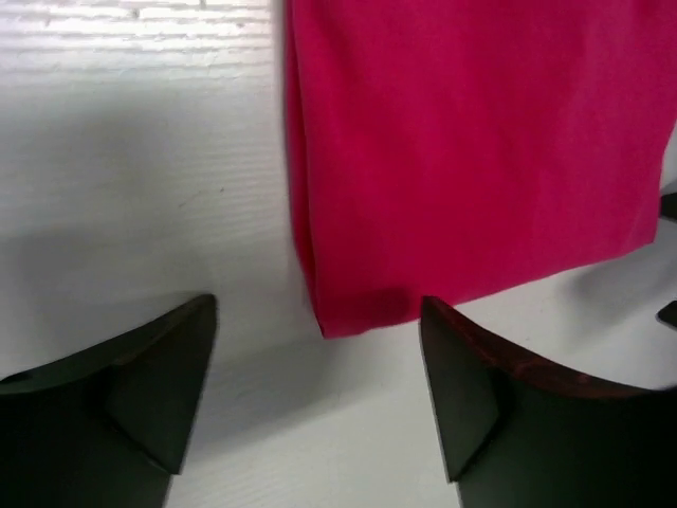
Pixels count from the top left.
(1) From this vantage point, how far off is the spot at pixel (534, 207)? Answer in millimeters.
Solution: 182 millimeters
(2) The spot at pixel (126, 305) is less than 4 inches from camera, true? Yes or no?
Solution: no
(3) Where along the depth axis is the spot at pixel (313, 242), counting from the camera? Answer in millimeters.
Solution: 150 millimeters
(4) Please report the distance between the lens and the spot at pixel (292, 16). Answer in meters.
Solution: 0.124 meters
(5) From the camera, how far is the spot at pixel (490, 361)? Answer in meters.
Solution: 0.086 meters
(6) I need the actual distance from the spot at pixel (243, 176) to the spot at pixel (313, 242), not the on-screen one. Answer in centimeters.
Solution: 3.4 centimeters
